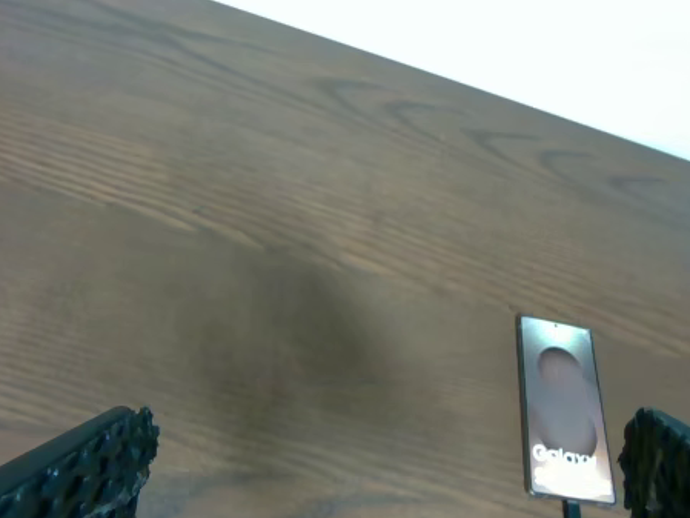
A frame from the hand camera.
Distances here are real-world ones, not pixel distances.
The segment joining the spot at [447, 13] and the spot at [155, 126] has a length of 36.1 centimetres.
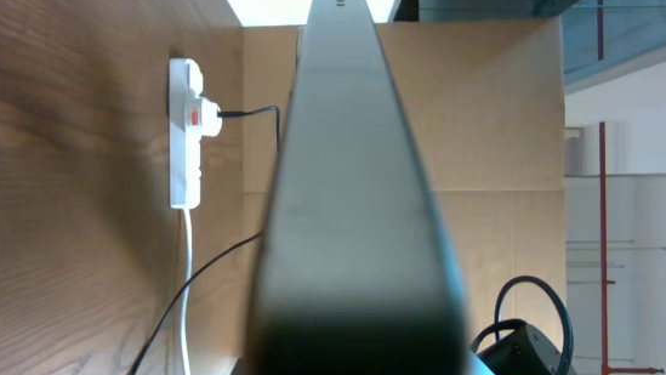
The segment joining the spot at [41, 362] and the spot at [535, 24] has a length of 108.0 centimetres.
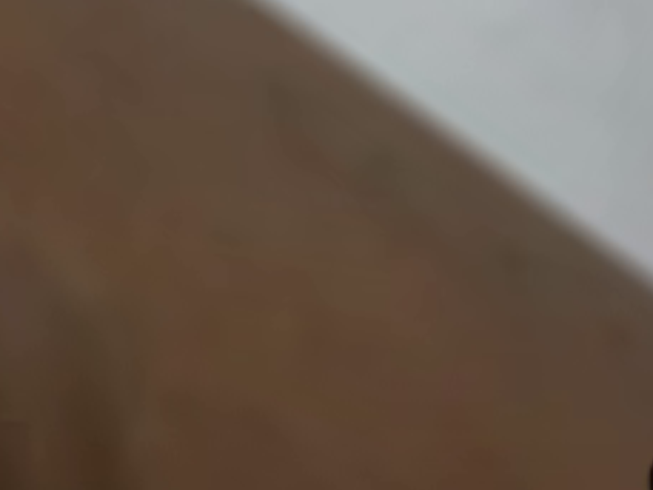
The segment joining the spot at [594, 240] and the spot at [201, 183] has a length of 34.5 centimetres.
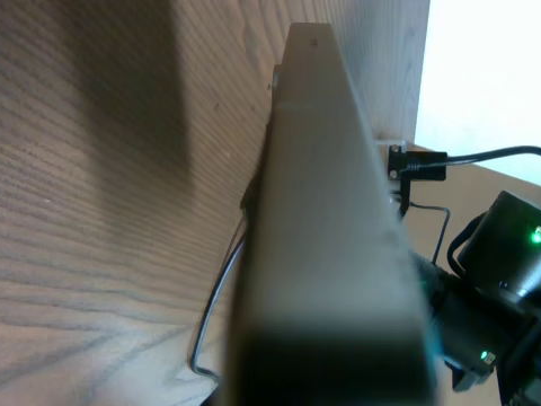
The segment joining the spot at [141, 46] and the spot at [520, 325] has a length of 25.8 centimetres.
